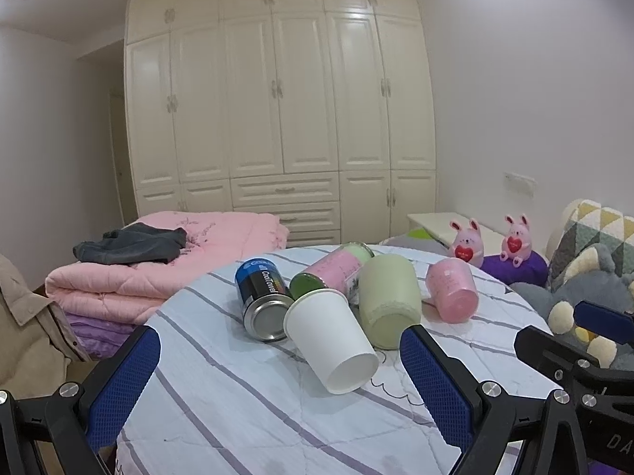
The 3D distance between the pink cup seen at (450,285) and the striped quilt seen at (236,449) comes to 28.8 centimeters.
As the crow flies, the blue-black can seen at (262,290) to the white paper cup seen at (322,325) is 9.2 centimeters.
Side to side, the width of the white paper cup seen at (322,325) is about 5.8 centimeters.
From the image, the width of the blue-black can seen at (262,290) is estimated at 5.4 centimeters.
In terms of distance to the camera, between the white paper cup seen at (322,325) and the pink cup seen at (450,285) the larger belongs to the pink cup.
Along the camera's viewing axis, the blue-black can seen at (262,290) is 31.7 centimeters out.
